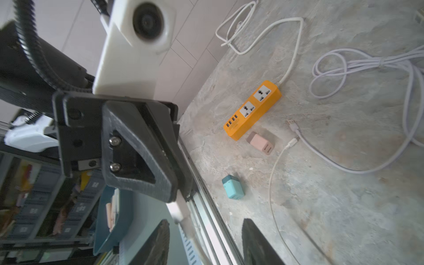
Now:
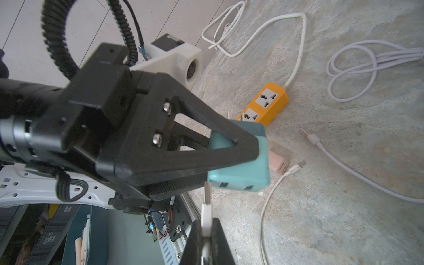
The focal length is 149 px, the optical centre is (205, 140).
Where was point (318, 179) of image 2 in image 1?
[293, 158]
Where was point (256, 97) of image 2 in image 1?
[254, 92]
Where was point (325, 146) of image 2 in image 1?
[302, 133]
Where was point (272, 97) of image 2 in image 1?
[266, 93]
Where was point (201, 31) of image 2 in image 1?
[216, 29]
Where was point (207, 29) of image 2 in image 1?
[221, 27]
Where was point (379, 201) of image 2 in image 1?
[330, 173]
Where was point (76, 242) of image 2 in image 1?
[107, 205]
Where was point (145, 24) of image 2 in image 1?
hidden
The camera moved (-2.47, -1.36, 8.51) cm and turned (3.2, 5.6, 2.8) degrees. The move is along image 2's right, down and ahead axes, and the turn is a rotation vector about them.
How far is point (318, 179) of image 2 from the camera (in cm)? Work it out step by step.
In image 1: (293, 158)
Lens distortion: small
With the camera's turn undone = (293, 158) rotated by (-3.2, -5.6, -2.8) degrees = (276, 162)
Parallax in x = 276 - 318 = -42 px
Pixels from centre = 276 - 205 = 71 px
Depth = (focal length * move right - pixels from centre * move ahead) / parallax = (149 * (-2.47) - 71 * 8.51) / (-42) = (-368.03 - 604.21) / (-42) = -972.24 / (-42) = 23.1 cm
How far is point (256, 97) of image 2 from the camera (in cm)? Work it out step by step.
In image 1: (254, 92)
Lens distortion: small
With the camera's turn undone = (254, 92) rotated by (-3.2, -5.6, -2.8) degrees = (236, 100)
Parallax in x = 236 - 256 = -20 px
Pixels from centre = 236 - 205 = 31 px
Depth = (focal length * move right - pixels from centre * move ahead) / parallax = (149 * (-2.47) - 31 * 8.51) / (-20) = (-368.03 - 263.81) / (-20) = -631.84 / (-20) = 31.6 cm
